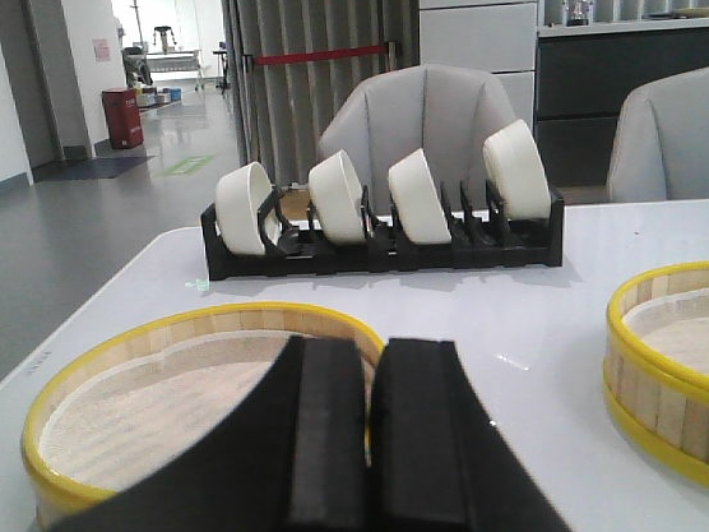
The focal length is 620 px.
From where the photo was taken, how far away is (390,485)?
78 mm

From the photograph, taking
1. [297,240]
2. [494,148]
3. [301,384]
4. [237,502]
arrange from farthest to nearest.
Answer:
[297,240]
[494,148]
[301,384]
[237,502]

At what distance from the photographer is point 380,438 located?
89 mm

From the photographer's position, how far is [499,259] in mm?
696

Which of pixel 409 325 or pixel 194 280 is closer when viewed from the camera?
pixel 409 325

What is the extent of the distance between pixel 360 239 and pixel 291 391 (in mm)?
630

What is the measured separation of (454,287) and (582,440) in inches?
10.59

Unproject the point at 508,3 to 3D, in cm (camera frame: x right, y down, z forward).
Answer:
(74.5, -127.4, 298.6)

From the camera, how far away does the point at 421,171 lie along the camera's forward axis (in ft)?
2.25

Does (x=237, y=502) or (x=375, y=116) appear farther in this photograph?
(x=375, y=116)

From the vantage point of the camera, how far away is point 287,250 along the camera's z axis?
0.75 metres

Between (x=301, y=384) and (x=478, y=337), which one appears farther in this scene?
(x=478, y=337)

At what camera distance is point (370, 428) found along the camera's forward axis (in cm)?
10.0

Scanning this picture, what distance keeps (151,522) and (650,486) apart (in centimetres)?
37.7

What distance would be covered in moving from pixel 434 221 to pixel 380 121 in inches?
35.14

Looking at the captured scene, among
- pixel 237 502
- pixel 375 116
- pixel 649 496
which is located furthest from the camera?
pixel 375 116

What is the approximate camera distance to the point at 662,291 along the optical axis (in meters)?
0.50

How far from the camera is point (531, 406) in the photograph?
454 millimetres

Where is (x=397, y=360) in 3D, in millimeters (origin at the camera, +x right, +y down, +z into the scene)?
(7, 16, 107)

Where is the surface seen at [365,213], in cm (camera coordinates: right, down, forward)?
(1.3, -6.4, 75.9)

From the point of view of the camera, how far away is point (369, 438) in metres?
0.09

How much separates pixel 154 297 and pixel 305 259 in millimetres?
170

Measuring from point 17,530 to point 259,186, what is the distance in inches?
17.97
